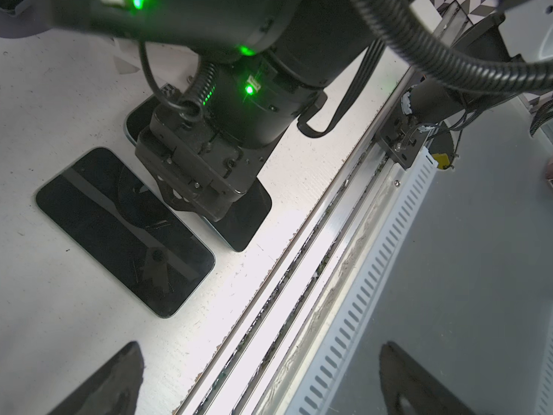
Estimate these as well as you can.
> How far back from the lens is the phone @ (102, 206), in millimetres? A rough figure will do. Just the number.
223
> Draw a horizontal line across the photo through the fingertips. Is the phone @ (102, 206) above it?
yes
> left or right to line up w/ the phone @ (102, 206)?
left
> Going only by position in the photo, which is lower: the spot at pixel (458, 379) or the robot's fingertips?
the spot at pixel (458, 379)
